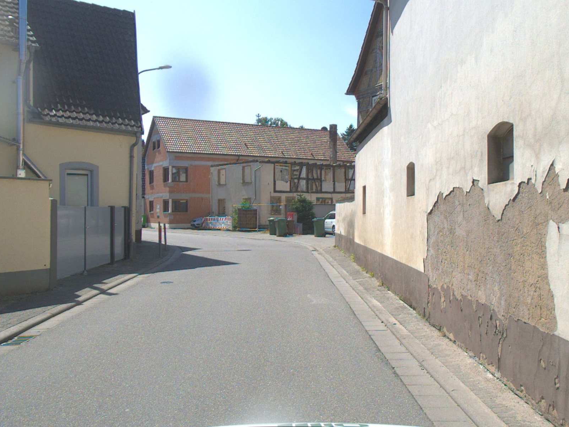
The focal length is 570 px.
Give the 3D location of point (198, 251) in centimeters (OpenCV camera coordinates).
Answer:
(-324, 135, 2168)

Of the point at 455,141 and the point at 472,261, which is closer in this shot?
the point at 472,261

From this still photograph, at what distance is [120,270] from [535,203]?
1254 centimetres

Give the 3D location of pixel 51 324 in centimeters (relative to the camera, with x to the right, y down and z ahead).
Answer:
(-340, 154, 843)

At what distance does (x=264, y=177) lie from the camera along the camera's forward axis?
45.7m

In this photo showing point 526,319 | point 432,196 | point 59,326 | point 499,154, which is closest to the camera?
point 526,319

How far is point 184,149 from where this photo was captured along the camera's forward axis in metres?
54.9

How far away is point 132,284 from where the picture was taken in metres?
12.6

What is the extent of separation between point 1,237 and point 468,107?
864 centimetres

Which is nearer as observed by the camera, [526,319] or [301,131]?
[526,319]

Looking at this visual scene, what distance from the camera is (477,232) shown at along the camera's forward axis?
5.65 metres

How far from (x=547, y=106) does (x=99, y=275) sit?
39.5 ft

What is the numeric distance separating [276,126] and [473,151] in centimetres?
5934

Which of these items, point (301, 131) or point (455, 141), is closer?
point (455, 141)

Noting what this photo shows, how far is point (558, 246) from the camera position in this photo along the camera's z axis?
3913 mm

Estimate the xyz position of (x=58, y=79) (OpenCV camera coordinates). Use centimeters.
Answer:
(-702, -396, 1791)

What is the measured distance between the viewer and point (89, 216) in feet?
47.4

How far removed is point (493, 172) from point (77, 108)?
1499 cm

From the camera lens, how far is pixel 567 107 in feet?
12.4

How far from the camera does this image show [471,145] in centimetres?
588

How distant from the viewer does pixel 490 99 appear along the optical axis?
529 cm

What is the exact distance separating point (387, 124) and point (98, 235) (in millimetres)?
8401

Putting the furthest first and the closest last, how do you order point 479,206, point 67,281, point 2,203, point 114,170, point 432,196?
point 114,170
point 67,281
point 2,203
point 432,196
point 479,206
